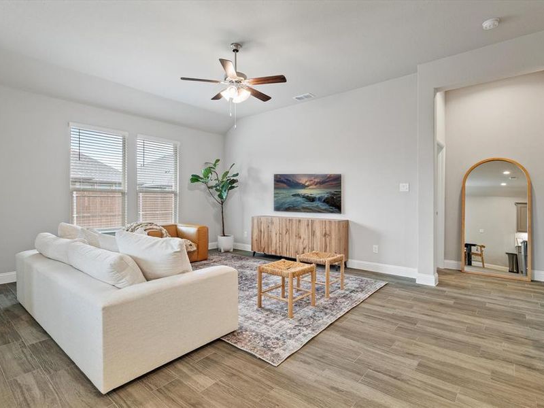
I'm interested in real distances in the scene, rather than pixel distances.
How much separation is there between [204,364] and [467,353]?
2.04m

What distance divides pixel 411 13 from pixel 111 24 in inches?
121

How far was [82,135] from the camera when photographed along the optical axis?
4842 millimetres

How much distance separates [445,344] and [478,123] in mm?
3959

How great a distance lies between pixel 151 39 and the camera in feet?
11.1

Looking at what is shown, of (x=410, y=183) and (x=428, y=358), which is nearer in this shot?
(x=428, y=358)

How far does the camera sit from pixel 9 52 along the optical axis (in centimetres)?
361

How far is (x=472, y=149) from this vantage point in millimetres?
4972

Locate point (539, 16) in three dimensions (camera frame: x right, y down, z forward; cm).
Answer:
(270, -190, 305)

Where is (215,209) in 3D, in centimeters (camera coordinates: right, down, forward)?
(-135, 14, 706)

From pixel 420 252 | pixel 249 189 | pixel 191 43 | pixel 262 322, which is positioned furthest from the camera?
pixel 249 189

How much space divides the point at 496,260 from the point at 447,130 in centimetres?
226

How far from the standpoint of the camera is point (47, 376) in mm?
1984

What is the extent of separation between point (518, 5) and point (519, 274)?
3631 mm

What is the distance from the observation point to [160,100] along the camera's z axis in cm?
541

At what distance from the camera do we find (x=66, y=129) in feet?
15.2

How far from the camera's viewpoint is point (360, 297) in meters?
3.59

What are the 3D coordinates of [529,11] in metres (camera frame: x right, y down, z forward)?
(2.53, -1.89, 2.97)

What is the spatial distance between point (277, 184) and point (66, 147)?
12.2ft

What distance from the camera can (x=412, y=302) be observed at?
11.4 feet

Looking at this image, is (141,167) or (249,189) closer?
(141,167)

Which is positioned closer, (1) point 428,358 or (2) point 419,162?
(1) point 428,358

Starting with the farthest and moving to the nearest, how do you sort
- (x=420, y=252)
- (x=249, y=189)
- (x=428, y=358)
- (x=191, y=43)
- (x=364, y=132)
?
(x=249, y=189), (x=364, y=132), (x=420, y=252), (x=191, y=43), (x=428, y=358)
